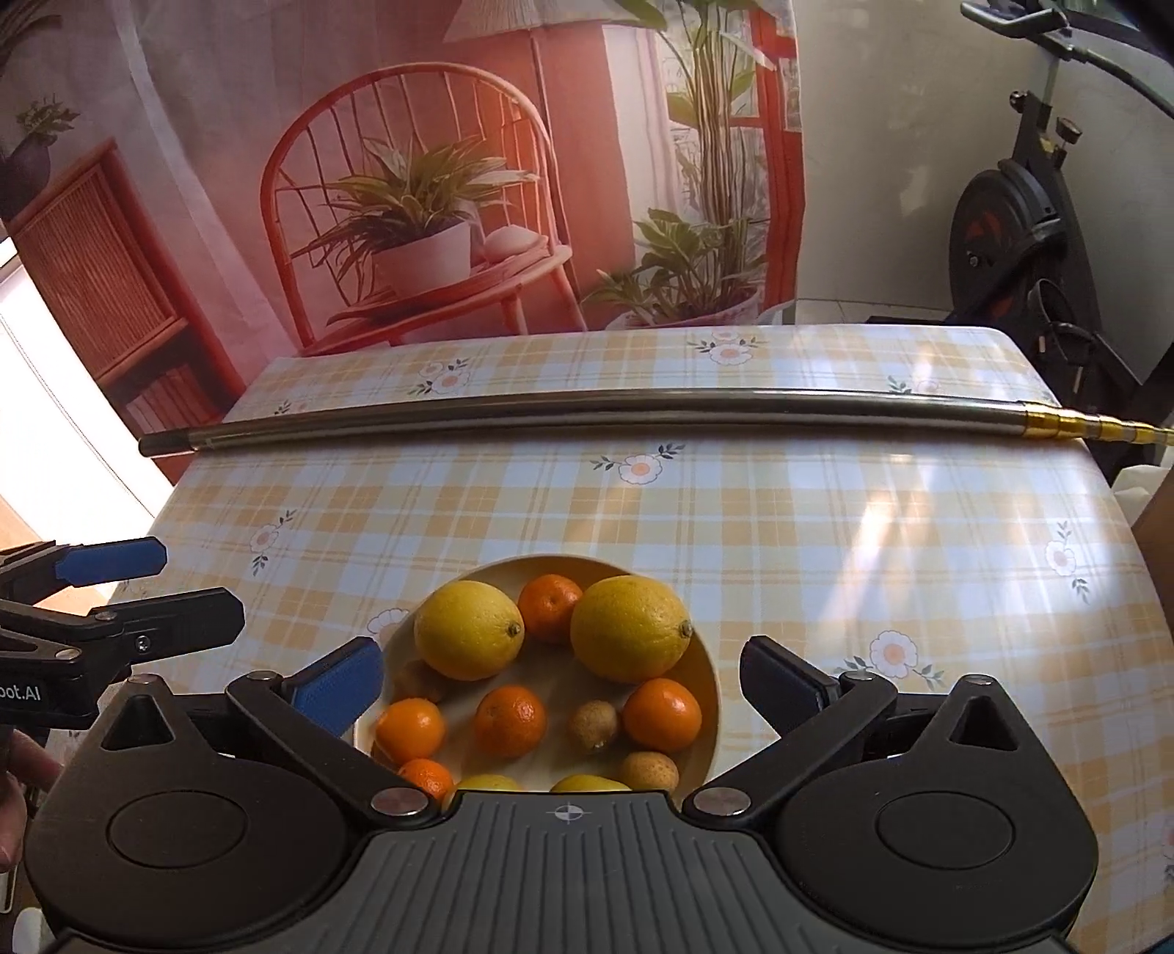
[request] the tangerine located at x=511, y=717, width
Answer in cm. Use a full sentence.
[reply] The width across the tangerine located at x=511, y=717 works out to 3.7 cm.
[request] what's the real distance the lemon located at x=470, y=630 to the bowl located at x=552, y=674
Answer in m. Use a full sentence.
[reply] The distance from the lemon located at x=470, y=630 to the bowl located at x=552, y=674 is 0.058 m.
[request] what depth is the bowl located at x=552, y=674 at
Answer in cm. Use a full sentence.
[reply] Measured from the camera, the bowl located at x=552, y=674 is 30.0 cm away.
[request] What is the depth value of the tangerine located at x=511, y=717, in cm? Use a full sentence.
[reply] The depth of the tangerine located at x=511, y=717 is 25.6 cm.
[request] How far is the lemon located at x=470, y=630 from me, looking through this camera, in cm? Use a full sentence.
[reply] Along the camera's viewing axis, the lemon located at x=470, y=630 is 27.2 cm out.
